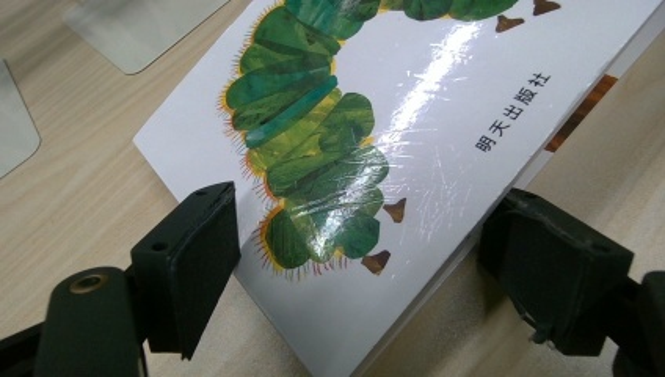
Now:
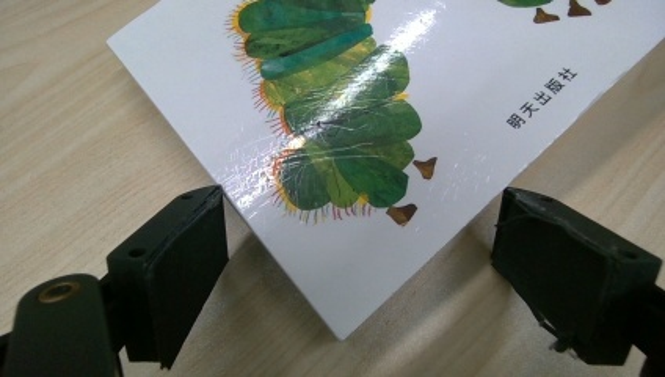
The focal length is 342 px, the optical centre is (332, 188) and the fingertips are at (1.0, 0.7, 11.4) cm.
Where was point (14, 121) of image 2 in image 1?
[62, 215]
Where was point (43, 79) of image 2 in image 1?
[84, 176]
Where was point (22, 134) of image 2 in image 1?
[68, 224]
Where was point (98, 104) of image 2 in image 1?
[122, 190]
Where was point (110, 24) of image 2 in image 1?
[134, 121]
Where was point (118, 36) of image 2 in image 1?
[141, 133]
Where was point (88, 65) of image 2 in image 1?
[117, 158]
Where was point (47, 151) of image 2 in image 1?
[85, 236]
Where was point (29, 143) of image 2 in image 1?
[72, 231]
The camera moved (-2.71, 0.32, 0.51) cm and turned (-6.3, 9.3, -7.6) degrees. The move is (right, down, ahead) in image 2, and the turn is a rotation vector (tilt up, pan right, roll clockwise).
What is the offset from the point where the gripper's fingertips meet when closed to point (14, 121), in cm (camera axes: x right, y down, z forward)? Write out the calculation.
Same point in image 1: (62, 215)
Lens distortion: small
Without the rotation = (62, 215) rotated by (6.3, -9.3, 7.6) degrees = (-42, 133)
Disparity in x = -42 − 14 = -56 px
Pixels from centre = -42 − 332 = -374 px
Depth = (focal length × move right − pixels from centre × move ahead) ÷ disparity = (342 × (-2.71) − (-374) × 0.51) ÷ (-56) = (-926.82 − (-190.74)) ÷ (-56) = -736.08 ÷ (-56) = 13.1 cm
Right of the camera = (x − centre x) × depth ÷ focal length = (14 − 332) × 13.1 ÷ 342 = -12.2 cm
Down from the camera = (y − centre y) × depth ÷ focal length = (121 − 188) × 13.1 ÷ 342 = -2.6 cm
From the fingertips = (right, down, depth) − fingertips = (-12.2, -2.6, 13.1) − (1.0, 0.7, 11.4) = (-13.2, -3.3, 1.7) cm
Would the fingertips close on that exact spot? no
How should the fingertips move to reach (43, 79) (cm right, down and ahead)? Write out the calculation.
Same point in image 1: (84, 176)
Lens distortion: small
Without the rotation = (84, 176) rotated by (6.3, -9.3, 7.6) degrees = (-11, 91)
Disparity in x = -11 − 43 = -54 px
Pixels from centre = -11 − 332 = -343 px
Depth = (focal length × move right − pixels from centre × move ahead) ÷ disparity = (342 × (-2.71) − (-343) × 0.51) ÷ (-54) = (-926.82 − (-174.93)) ÷ (-54) = -751.89 ÷ (-54) = 13.9 cm
Right of the camera ≈ -11.9 cm
Down from the camera ≈ -4.5 cm
From the fingertips = (right, down, depth) − fingertips = (-11.9, -4.5, 13.9) − (1.0, 0.7, 11.4) = (-12.9, -5.2, 2.5) cm
Would the fingertips close on that exact spot? no
